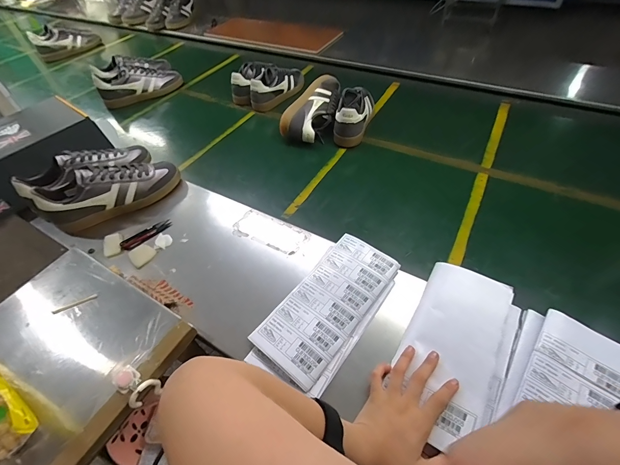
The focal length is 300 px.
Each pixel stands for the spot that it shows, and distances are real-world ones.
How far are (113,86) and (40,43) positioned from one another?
2.334 ft

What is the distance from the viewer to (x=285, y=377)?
428 millimetres

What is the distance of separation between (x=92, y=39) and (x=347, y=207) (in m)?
1.619

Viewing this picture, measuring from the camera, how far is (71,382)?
45.8 centimetres

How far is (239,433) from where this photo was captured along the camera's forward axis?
17.6cm

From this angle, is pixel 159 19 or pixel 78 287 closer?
pixel 78 287

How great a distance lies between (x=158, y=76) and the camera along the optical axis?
1.083m

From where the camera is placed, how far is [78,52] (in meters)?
1.404

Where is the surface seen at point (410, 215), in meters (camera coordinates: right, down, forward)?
(0.215, -0.036, 0.649)

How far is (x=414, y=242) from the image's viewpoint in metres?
0.608

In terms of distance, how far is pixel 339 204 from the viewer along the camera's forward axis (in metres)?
0.674

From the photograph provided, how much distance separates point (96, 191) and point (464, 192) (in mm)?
809

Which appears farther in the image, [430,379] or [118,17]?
[118,17]

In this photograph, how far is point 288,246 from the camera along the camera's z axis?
59.0 cm

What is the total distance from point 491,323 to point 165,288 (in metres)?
0.543

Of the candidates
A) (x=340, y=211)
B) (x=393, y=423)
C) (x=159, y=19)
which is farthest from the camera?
(x=159, y=19)

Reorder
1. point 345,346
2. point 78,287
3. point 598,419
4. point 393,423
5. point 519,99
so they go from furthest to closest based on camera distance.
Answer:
point 519,99 > point 78,287 > point 345,346 > point 393,423 > point 598,419

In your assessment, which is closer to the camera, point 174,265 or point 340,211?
point 174,265

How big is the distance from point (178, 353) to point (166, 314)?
65 mm

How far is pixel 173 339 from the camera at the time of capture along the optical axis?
452mm

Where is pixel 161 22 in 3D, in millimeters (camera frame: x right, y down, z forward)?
(-722, -1026, 1474)

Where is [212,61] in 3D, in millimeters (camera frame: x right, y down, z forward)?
(-467, -819, 1447)

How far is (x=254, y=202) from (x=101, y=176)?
1.035 ft
